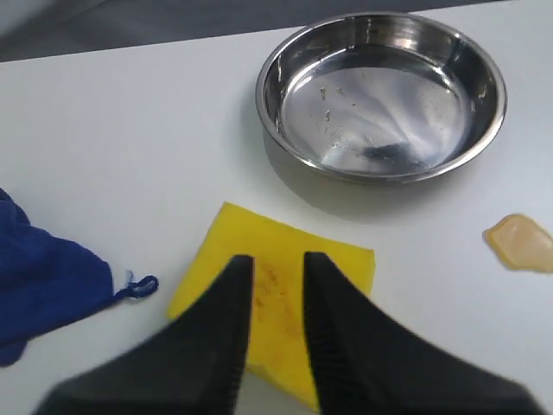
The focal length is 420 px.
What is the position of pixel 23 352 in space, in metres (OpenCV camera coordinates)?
(-0.204, 0.133, 0.348)

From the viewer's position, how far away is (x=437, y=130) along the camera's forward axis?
0.432m

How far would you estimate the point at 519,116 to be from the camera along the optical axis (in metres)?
0.433

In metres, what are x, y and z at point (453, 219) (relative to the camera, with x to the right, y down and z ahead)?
(0.156, 0.027, 0.374)

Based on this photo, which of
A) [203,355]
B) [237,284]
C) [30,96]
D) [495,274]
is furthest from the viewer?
[30,96]

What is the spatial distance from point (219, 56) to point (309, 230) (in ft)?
0.908

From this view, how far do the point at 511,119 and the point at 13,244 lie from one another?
1.580ft

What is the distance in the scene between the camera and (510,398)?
5.2cm

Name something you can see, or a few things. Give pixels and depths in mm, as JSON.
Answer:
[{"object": "plate", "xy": [380, 96], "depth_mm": 470}, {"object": "crumpled blue cloth", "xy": [43, 286], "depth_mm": 373}, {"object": "sponge", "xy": [278, 281], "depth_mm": 293}]

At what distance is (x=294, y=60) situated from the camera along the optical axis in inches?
19.38

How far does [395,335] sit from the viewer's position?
75mm

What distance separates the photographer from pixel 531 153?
40.5 cm

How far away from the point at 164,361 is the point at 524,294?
343 millimetres

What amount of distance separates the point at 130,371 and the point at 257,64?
0.495 m

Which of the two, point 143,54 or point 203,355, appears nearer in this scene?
point 203,355

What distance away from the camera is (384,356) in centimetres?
6.7

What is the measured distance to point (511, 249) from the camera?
353mm
